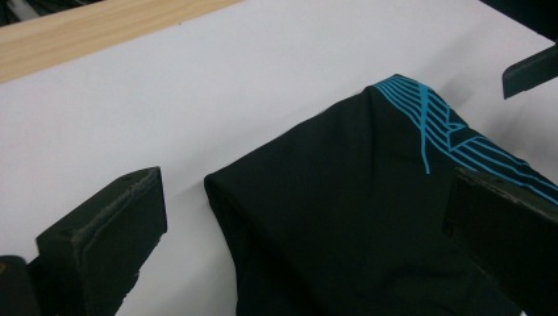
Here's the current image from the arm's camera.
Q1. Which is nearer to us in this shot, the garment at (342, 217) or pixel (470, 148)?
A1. garment at (342, 217)

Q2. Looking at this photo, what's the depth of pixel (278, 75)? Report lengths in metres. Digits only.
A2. 0.256

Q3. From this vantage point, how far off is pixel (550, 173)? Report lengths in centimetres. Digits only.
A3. 24.9

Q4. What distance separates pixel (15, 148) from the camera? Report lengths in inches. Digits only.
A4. 7.1

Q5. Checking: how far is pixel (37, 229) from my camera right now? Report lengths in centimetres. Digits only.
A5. 15.7

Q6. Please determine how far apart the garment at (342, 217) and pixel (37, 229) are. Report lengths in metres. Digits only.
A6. 0.170

